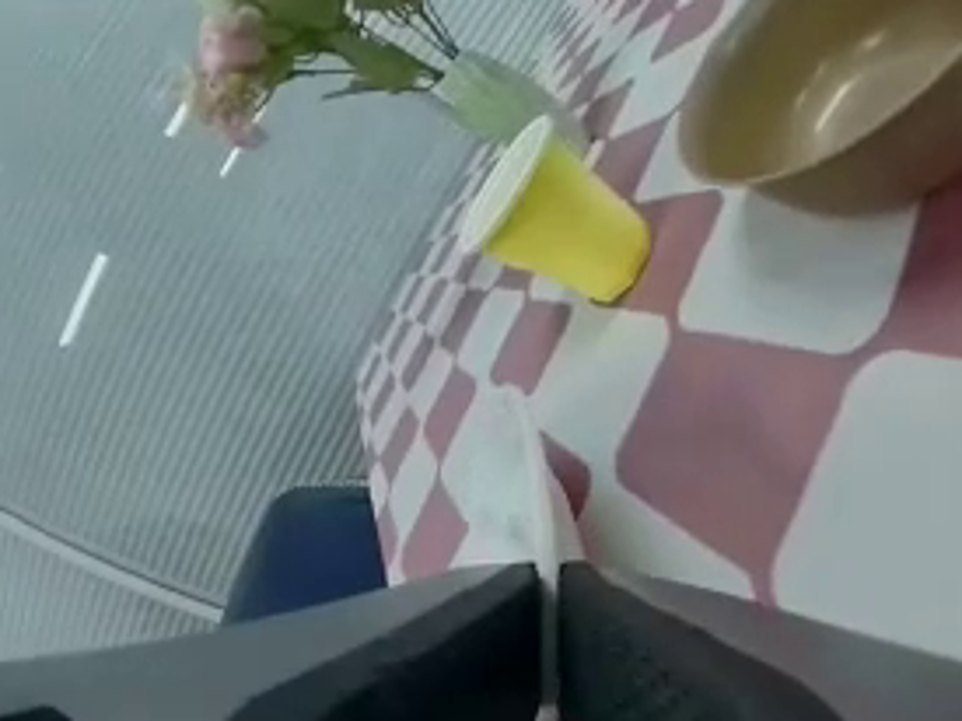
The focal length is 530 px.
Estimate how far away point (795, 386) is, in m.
0.153
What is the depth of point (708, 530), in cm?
15.3
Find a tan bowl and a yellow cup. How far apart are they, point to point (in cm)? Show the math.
Tan bowl: at (869, 71), depth ≈ 17.2 cm
Yellow cup: at (543, 215), depth ≈ 23.1 cm
Difference in the image plane ≈ 13.1 cm
Depth difference = 23.1 - 17.2 = 5.9 cm
Distance = sqrt(difference in the image plane^2 + depth difference^2) = sqrt(13.1^2 + 5.9^2) = 14.4 cm
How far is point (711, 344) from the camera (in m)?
0.195
